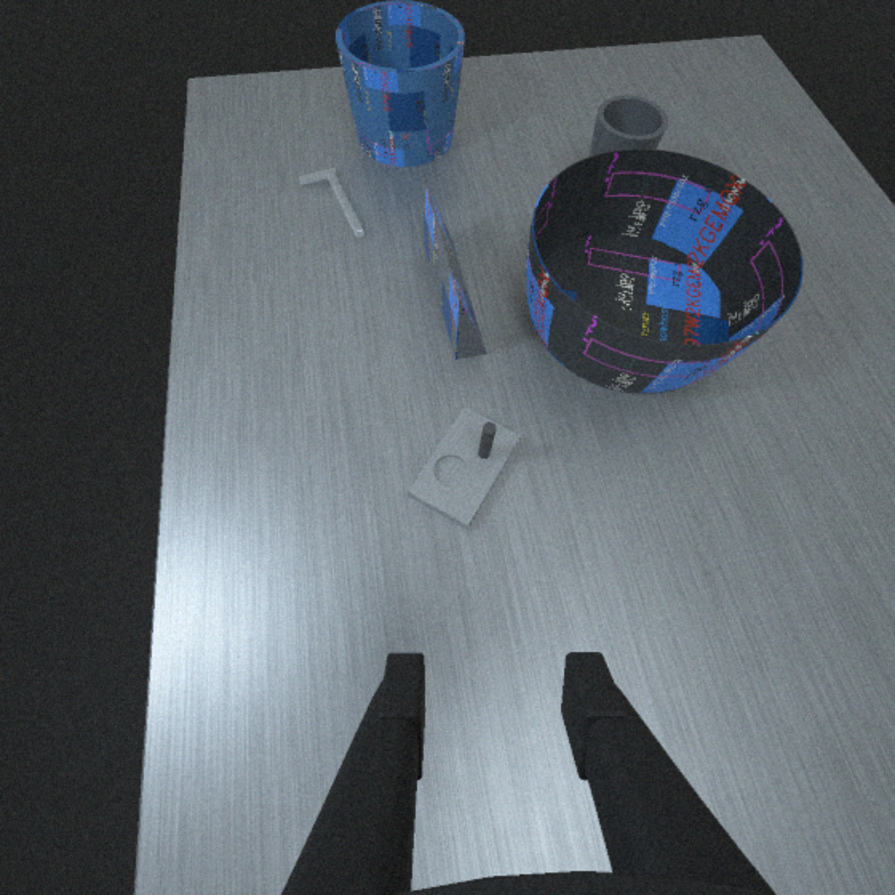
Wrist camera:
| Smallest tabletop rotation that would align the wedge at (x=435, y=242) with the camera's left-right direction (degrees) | 78 |
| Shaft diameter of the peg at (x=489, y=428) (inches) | 0.3 |
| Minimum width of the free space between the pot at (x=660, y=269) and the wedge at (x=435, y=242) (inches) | 1.5 |
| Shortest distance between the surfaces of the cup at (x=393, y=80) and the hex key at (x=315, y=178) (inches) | 1.4 |
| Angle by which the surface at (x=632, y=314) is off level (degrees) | 0 |
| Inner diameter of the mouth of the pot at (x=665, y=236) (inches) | 6.5 |
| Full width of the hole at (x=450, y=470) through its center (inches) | 0.8 |
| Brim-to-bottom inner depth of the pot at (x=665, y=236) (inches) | 2.5 |
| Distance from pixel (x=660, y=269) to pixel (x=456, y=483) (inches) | 9.4 |
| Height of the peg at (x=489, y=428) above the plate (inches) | 1.4 |
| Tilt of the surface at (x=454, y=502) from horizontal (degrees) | 0 |
